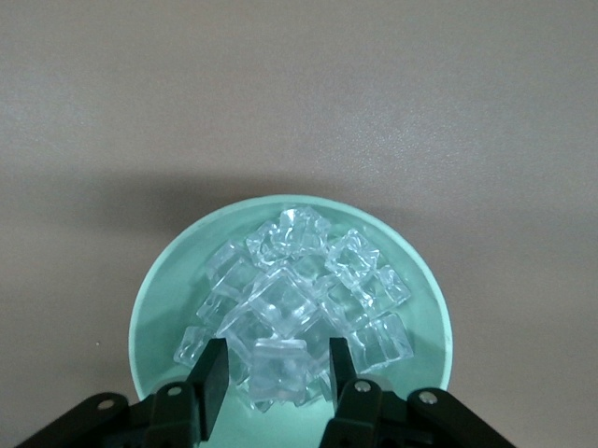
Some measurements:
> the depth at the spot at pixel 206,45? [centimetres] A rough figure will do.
19 cm
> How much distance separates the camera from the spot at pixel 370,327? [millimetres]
173 mm
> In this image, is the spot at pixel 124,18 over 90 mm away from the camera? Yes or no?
Yes
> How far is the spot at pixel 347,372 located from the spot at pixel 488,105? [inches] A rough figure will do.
6 in
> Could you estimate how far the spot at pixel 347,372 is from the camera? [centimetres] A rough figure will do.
13 cm
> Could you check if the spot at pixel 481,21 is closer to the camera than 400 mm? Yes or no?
Yes
